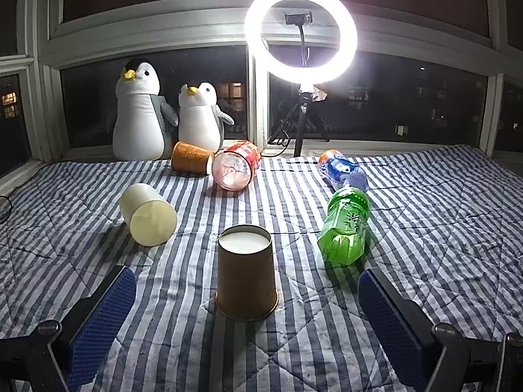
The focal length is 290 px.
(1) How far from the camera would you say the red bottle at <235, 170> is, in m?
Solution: About 0.57 m.
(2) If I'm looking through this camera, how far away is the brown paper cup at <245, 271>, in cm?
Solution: About 27 cm.
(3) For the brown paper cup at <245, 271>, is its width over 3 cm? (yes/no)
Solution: Yes.
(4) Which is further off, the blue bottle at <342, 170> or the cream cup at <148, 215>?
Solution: The blue bottle.
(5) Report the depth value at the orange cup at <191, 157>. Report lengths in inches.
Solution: About 25 in.
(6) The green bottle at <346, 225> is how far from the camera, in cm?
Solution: About 35 cm.
